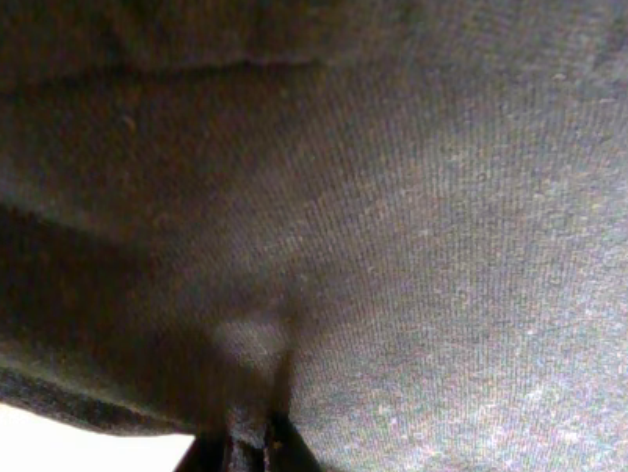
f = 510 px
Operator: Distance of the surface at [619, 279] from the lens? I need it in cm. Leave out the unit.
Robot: 8.9
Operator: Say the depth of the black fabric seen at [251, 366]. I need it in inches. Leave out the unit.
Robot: 3.2
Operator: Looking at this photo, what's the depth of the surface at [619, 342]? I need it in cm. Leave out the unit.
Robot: 10.1
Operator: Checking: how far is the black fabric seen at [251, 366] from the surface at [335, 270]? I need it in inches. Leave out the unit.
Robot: 0.9
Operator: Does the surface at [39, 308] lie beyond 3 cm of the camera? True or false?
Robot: True
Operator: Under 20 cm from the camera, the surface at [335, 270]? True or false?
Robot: True
